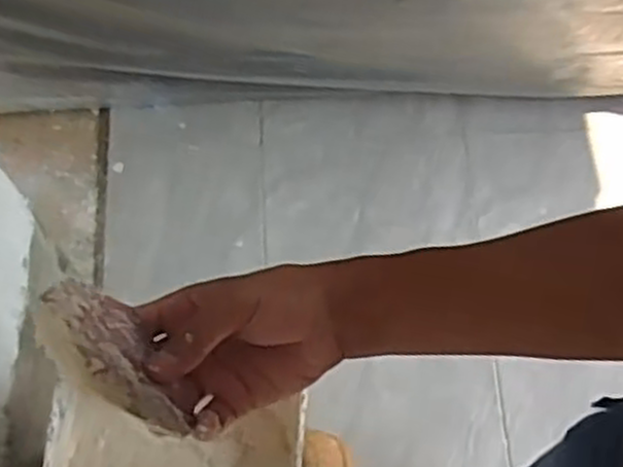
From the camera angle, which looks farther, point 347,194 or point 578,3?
point 347,194

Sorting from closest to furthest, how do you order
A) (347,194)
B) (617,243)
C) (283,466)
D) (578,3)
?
(617,243), (283,466), (578,3), (347,194)

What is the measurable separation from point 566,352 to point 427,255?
0.309 ft

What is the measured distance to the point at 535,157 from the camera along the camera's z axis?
1540 millimetres

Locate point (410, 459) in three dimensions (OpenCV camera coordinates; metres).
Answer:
(0.167, 0.382, 1.370)

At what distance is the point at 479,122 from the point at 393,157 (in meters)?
0.179

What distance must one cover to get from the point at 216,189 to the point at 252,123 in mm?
164

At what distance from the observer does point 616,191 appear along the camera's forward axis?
152.6cm

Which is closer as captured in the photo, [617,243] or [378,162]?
[617,243]

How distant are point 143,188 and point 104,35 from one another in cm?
37.0

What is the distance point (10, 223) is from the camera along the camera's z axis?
1.015m

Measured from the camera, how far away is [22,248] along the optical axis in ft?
3.435

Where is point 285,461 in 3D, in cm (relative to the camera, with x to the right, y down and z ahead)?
(-2.8, 25.0, 88.7)

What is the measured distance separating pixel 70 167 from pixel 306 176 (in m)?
0.463

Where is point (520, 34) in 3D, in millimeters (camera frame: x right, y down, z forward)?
(304, -290, 1178)

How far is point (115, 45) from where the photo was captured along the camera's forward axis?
4.128ft

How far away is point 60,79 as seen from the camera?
139.4 cm

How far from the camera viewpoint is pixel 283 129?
1.537m

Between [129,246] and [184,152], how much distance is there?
208mm

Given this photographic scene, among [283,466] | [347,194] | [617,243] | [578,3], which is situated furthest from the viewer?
[347,194]

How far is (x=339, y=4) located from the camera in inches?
41.28

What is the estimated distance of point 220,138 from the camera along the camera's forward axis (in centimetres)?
162.1
